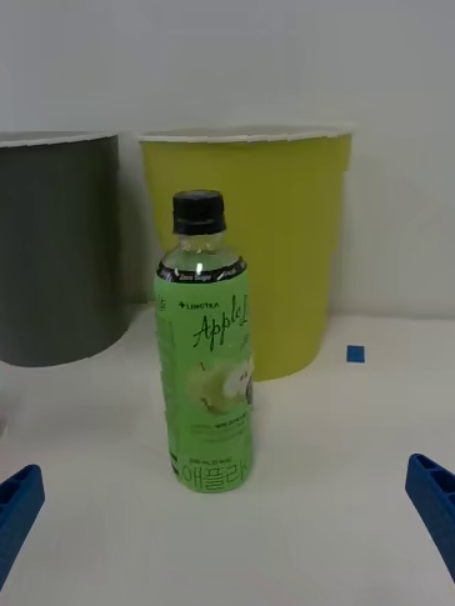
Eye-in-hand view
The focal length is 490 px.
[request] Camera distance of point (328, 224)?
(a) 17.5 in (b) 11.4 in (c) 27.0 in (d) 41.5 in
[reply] (a)
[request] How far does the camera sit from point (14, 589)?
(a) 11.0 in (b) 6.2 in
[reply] (a)
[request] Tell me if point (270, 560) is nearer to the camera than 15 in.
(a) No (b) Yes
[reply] (b)
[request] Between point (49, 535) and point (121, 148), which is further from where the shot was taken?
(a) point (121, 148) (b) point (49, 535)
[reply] (a)
